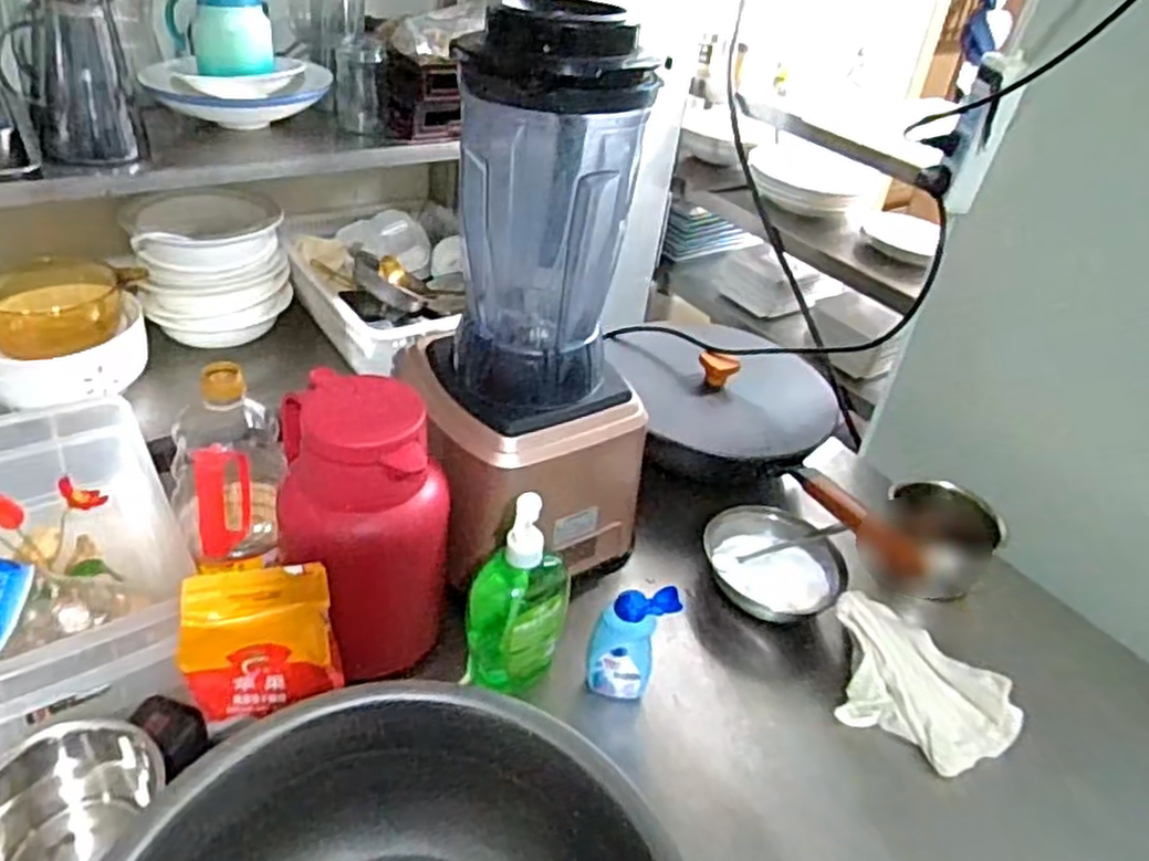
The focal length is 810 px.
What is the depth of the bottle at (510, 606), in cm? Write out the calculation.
Edges: (536, 492), (485, 688)
Real span ≈ 17.1 cm
Span in the image = √((536 - 485)² + (688 - 492)²) = 203 px
Depth = focal length · real span / span in the image = 810 · 17.1 / 203 = 68.2 cm
